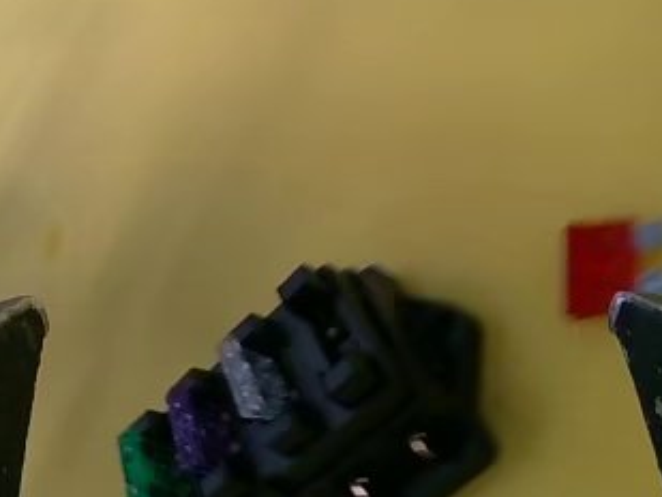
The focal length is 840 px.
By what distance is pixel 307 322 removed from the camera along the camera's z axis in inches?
6.11

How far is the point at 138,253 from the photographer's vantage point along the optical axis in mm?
235

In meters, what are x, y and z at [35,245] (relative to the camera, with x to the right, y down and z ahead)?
(-0.101, -0.001, 0.283)

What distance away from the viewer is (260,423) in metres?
0.152

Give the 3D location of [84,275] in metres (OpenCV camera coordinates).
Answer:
(-0.074, 0.008, 0.250)

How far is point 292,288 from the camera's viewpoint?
0.522ft

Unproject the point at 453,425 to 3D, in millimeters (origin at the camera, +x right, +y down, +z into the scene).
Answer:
(20, 29, 143)

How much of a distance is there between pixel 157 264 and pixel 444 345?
10.2 centimetres

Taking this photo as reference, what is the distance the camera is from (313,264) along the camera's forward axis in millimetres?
189

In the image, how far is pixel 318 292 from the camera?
15.7 cm

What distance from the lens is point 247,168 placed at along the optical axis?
8.62 inches

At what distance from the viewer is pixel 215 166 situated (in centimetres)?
22.9

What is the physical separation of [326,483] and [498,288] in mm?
46

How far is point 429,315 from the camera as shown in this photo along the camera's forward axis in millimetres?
155
